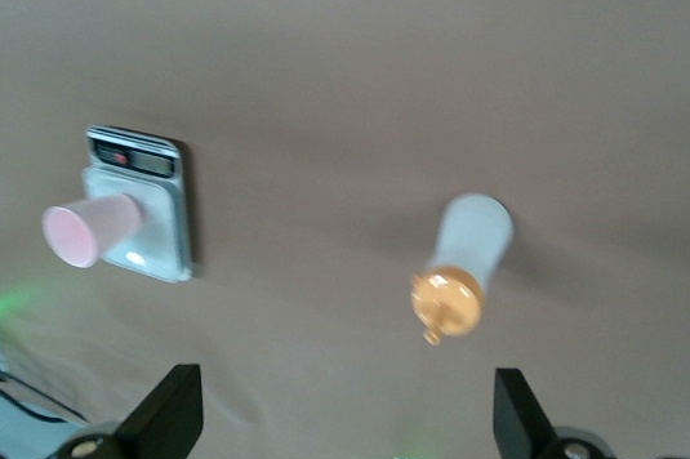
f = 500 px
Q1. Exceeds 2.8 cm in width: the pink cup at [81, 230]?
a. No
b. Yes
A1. b

